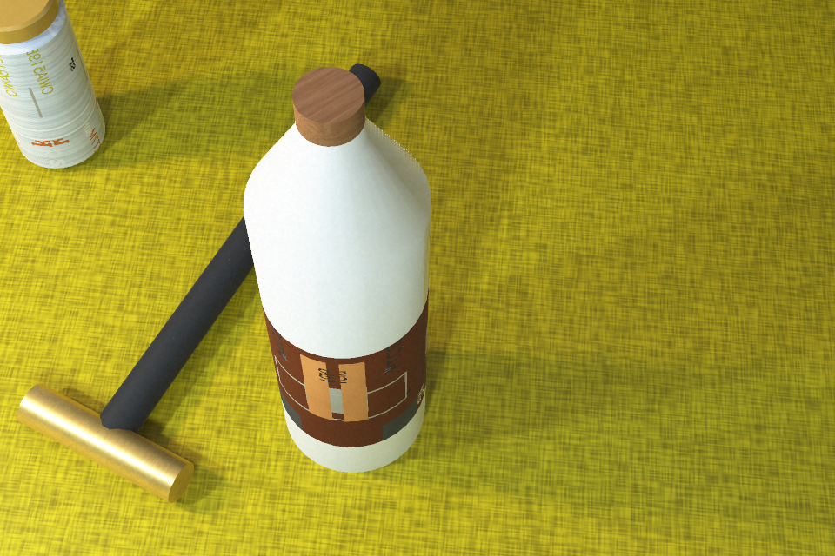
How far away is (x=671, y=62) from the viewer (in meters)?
0.933

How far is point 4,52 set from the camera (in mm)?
769

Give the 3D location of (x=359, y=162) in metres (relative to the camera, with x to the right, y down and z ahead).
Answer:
(-0.025, -0.050, 0.540)

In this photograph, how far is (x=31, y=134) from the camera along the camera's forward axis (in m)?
0.840

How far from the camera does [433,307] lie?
0.826 m

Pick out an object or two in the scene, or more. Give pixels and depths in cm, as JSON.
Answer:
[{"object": "hammer", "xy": [153, 374], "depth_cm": 77.2}]

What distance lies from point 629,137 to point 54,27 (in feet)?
1.307

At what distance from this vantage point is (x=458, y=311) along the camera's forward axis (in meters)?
0.824

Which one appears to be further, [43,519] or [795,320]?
[795,320]

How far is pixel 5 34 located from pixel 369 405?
31.8 centimetres

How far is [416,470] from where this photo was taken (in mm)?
768

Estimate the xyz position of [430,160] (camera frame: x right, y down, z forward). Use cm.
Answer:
(1.0, -8.3, 88.6)

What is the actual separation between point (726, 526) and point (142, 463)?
0.350 m

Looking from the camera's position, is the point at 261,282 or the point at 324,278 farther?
the point at 261,282

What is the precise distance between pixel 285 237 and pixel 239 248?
263mm

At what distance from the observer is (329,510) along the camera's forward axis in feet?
2.476

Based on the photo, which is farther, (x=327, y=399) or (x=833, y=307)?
(x=833, y=307)

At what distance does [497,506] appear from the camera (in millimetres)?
757
